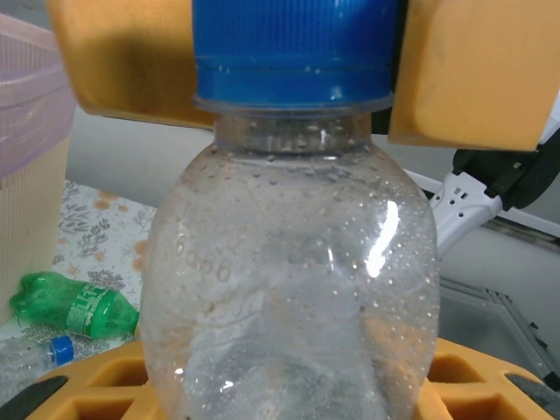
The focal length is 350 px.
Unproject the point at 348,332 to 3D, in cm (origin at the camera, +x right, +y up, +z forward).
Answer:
(1.2, -2.0, 5.6)

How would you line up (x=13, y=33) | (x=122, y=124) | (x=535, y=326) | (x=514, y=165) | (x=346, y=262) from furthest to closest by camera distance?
(x=535, y=326) → (x=122, y=124) → (x=13, y=33) → (x=514, y=165) → (x=346, y=262)

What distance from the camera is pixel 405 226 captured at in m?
0.063

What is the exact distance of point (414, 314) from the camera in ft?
0.200

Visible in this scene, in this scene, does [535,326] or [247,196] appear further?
[535,326]

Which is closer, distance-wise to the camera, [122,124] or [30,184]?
[30,184]

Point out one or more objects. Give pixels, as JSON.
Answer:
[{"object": "blue cap", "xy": [293, 44]}, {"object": "clear bottle", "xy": [289, 289]}]

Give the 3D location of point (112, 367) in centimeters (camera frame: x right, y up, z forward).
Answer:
(-3.4, -3.2, 7.0)

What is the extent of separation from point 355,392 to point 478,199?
1.303 feet

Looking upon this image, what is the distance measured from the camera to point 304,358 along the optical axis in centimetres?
5.6

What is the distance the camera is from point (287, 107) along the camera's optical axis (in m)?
0.057

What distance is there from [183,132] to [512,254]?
33.46 inches

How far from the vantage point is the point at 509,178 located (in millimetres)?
373

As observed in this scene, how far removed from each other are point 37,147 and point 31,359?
0.711 feet

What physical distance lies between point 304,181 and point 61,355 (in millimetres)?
422

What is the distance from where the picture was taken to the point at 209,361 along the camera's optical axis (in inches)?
2.22

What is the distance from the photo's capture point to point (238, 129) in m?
0.064

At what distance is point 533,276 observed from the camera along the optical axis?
0.887 meters
